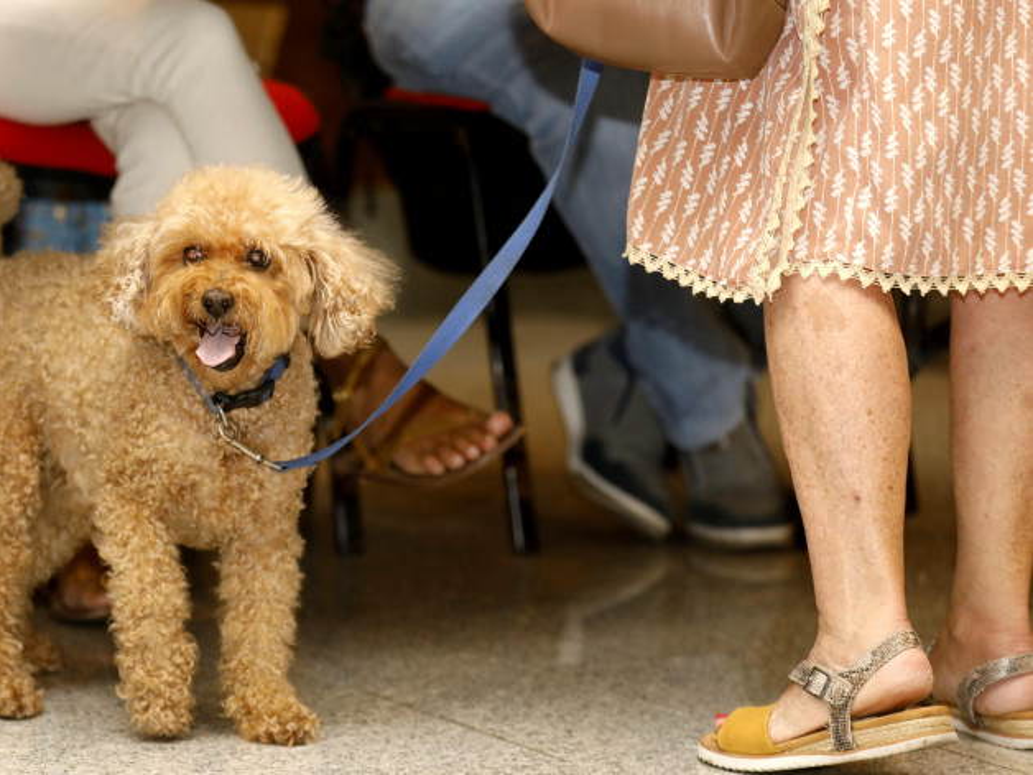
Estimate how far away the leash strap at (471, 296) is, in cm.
303.8
